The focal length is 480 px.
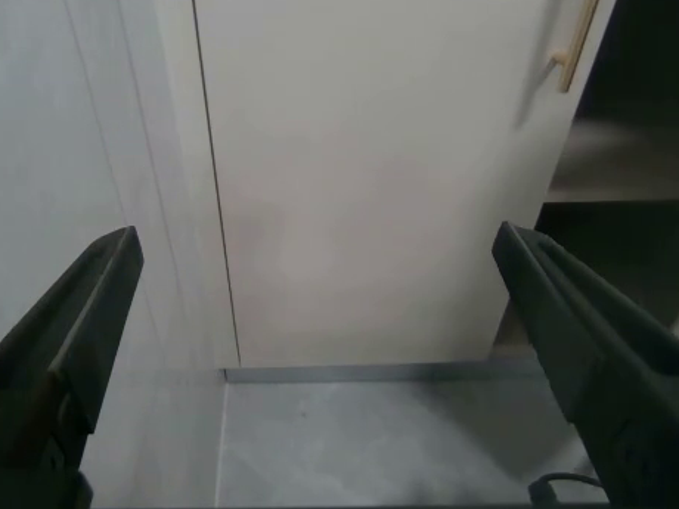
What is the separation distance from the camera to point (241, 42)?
43.9cm

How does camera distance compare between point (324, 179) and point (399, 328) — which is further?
point (399, 328)

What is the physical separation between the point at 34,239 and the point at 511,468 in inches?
31.03

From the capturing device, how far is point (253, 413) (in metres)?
0.795

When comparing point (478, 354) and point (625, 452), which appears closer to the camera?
point (625, 452)

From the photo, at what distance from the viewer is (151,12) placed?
0.397m

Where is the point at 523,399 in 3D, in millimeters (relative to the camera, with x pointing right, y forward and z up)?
(317, 869, -252)

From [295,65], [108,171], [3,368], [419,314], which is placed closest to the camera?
[3,368]

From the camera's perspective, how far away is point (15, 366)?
77 mm

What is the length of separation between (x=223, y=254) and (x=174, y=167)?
160 millimetres

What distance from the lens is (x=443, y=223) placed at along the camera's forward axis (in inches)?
23.77

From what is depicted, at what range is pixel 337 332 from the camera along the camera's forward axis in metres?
0.709

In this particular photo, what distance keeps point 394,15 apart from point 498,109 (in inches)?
5.85

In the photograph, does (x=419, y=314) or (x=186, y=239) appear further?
(x=419, y=314)

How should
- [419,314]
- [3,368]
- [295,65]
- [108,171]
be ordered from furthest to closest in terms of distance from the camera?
[419,314] → [295,65] → [108,171] → [3,368]

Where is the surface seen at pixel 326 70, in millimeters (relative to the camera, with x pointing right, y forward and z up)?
(-13, 463, 177)

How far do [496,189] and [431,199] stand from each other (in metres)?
0.074

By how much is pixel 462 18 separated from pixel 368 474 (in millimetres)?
637

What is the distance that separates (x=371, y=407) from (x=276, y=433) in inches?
6.55

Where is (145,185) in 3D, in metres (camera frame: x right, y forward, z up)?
(-0.150, 0.359, 0.054)

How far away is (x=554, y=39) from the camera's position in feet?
1.542

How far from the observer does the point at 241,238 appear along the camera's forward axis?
58.5cm

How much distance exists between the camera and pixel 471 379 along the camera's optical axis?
0.880 metres
